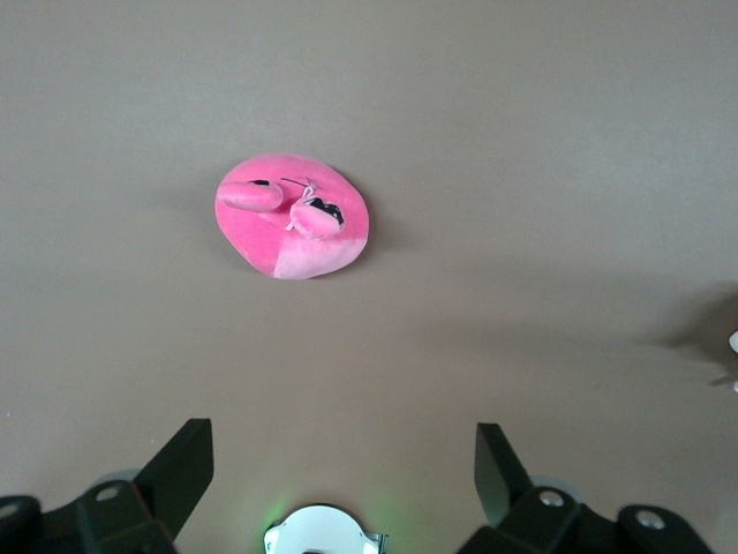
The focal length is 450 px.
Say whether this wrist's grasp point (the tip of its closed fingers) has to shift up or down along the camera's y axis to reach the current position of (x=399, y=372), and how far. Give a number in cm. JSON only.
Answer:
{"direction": "down", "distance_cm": 6.9}

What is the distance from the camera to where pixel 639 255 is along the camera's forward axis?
0.598 m

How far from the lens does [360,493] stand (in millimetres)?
700

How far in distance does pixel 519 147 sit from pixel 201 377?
561 mm

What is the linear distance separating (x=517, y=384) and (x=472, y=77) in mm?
424

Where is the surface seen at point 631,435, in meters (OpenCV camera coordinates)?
(0.381, 0.226, 0.653)

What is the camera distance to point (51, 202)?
0.631 meters

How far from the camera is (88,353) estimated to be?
677 mm

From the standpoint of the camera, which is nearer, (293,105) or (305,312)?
(293,105)

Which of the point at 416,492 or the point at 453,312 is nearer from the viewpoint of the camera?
the point at 453,312

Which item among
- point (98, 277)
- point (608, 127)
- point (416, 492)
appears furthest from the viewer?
point (416, 492)

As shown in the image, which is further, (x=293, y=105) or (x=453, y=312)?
(x=453, y=312)

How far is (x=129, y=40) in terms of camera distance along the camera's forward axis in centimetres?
57.8

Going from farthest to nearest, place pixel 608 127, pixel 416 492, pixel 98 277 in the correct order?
pixel 416 492 → pixel 98 277 → pixel 608 127

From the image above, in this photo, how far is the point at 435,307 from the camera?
0.630 meters

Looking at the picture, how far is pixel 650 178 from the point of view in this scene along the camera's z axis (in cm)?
57.7

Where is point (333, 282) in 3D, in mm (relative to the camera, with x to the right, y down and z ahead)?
(-54, 0, 631)

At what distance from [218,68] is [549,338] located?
1.896 feet

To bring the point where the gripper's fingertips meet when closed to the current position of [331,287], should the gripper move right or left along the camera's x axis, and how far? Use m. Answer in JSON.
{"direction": "left", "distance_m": 0.047}

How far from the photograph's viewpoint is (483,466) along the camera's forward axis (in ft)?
0.463

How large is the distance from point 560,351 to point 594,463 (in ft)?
0.619

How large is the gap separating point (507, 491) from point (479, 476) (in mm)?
36

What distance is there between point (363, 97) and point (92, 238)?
433 mm

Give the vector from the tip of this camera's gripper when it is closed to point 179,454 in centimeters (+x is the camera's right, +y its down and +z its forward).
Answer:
(-4.5, -1.3, -3.8)

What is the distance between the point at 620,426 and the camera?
2.134ft

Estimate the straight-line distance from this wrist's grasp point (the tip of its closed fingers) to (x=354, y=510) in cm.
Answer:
62.1

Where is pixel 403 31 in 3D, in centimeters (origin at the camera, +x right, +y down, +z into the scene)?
(3.8, -31.4, 55.7)
